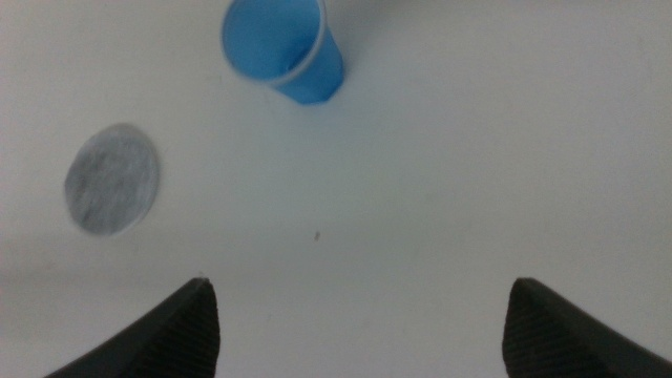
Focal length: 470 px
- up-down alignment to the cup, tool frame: 5.1 cm up.
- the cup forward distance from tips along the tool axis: 25.7 cm.
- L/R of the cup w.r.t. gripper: Left.
